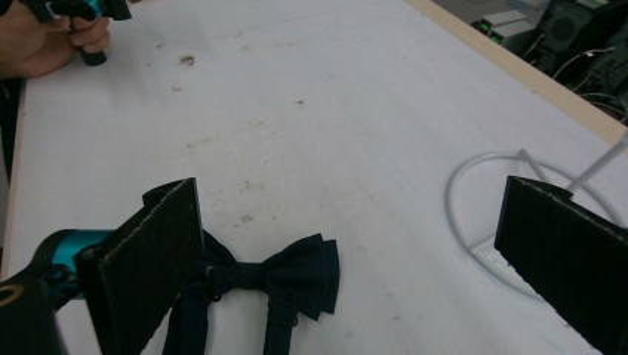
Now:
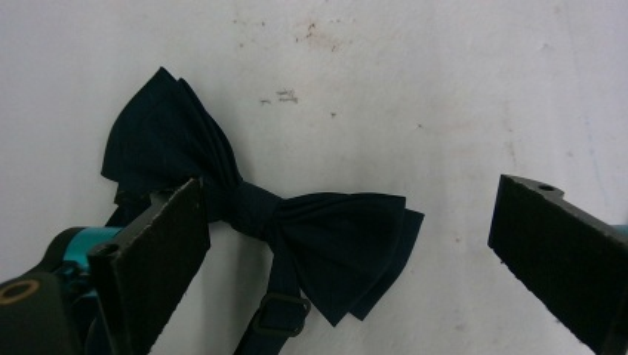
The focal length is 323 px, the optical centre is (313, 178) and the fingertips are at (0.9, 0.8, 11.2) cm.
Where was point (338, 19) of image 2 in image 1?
[259, 175]
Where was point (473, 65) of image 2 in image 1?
[334, 169]
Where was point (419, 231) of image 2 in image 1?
[338, 249]
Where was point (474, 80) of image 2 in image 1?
[337, 175]
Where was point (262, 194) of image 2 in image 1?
[251, 266]
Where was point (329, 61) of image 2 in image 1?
[261, 195]
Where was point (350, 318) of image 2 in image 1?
[325, 315]
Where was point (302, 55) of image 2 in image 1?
[247, 197]
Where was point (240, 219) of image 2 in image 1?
[243, 284]
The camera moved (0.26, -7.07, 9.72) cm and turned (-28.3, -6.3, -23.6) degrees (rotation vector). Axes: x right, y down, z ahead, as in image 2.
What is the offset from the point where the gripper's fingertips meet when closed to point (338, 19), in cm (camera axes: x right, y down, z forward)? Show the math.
Same point in image 1: (259, 175)
Lens distortion: small
Corrected for the turn = (259, 175) rotated by (28.3, 6.3, 23.6) degrees = (332, -12)
Disparity in y = -12 - 19 = -31 px
Pixels from centre = -12 - 178 = -190 px
Depth = (focal length · move down - pixels from centre · move ahead) / disparity = (323 · (-7.07) - (-190) · 9.72) / (-31) = (-2283.61 - (-1846.8)) / (-31) = -436.81 / (-31) = 14.1 cm
Right of the camera = (x - centre x) · depth / focal length = (338 - 313) · 14.1 / 323 = 1.1 cm
Down from the camera = (y - centre y) · depth / focal length = (19 - 178) · 14.1 / 323 = -6.9 cm
Offset = (right, down, depth) - fingertips = (1.1, -6.9, 14.1) - (0.9, 0.8, 11.2) = (0.2, -7.7, 2.9) cm
Would the fingertips close on that exact spot? no
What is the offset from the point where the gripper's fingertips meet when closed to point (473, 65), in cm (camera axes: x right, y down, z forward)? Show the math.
Same point in image 1: (334, 169)
Lens distortion: small
Corrected for the turn = (334, 169) rotated by (28.3, 6.3, 23.6) degrees = (414, 16)
Disparity in x = 414 - 473 = -59 px
Pixels from centre = 414 - 313 = 101 px
Depth = (focal length · move right - pixels from centre · move ahead) / disparity = (323 · 0.26 - 101 · 9.72) / (-59) = (83.98 - 981.72) / (-59) = -897.74 / (-59) = 15.2 cm
Right of the camera = (x - centre x) · depth / focal length = (473 - 313) · 15.2 / 323 = 7.5 cm
Down from the camera = (y - centre y) · depth / focal length = (65 - 178) · 15.2 / 323 = -5.3 cm
Offset = (right, down, depth) - fingertips = (7.5, -5.3, 15.2) - (0.9, 0.8, 11.2) = (6.6, -6.1, 4.0) cm
Would the fingertips close on that exact spot? no
